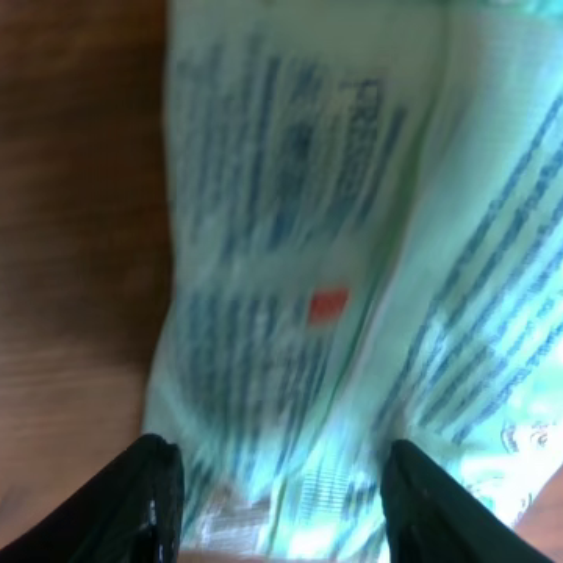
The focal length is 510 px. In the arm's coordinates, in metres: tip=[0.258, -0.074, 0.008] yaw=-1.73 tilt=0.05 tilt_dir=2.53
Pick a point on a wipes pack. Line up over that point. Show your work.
Wipes pack: pixel (469, 172)
Where the gripper would land: (274, 434)
Offset right in the image ~ 0.031 m
Offset up in the image ~ 0.052 m
Image right, in the arm's axes = (cos(yaw), sin(yaw)) = (cos(-1.73), sin(-1.73)) = (-0.159, -0.987)
Image up, in the arm's axes = (-sin(yaw), cos(yaw)) = (0.987, -0.159)
Move = offset right * image right + offset up * image up = 0.031 * (-0.159, -0.987) + 0.052 * (0.987, -0.159) = (0.046, -0.039) m
Target = tip + move = (0.258, -0.074) + (0.046, -0.039) = (0.304, -0.113) m
Distance to move = sqrt(0.046**2 + (-0.039)**2) = 0.060 m
Lined up to begin with (within 0.02 m)? 0.060 >= 0.02, so no
